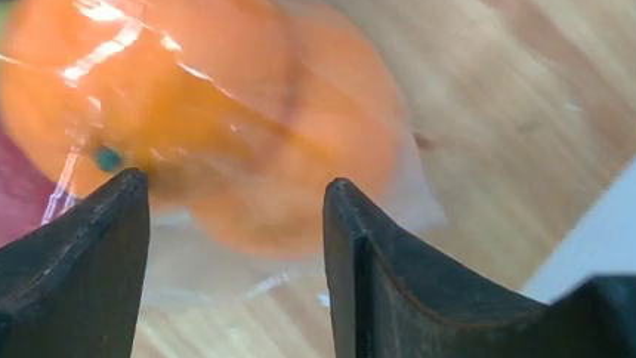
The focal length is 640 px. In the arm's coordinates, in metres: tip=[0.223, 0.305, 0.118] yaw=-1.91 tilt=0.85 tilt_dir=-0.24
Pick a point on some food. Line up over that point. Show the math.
Food: at (150, 74)
Going straight down, the gripper lands at: (243, 176)
Gap right in the picture ≈ -0.019 m
Gap up in the picture ≈ 0.026 m
Picture right, in the arm's axes = (cos(yaw), sin(yaw)) = (cos(-1.91), sin(-1.91)) = (-0.333, -0.943)
Picture up, in the arm's axes = (-sin(yaw), cos(yaw)) = (0.943, -0.333)
Move = gap right × picture right + gap up × picture up = -0.019 × (-0.333, -0.943) + 0.026 × (0.943, -0.333) = (0.031, 0.009) m
Target = tip + move = (0.223, 0.305) + (0.031, 0.009) = (0.254, 0.314) m
Distance to move = √(0.031² + 0.009²) = 0.032 m
Already lined up (within 0.02 m)? 0.032 ≥ 0.02, so no
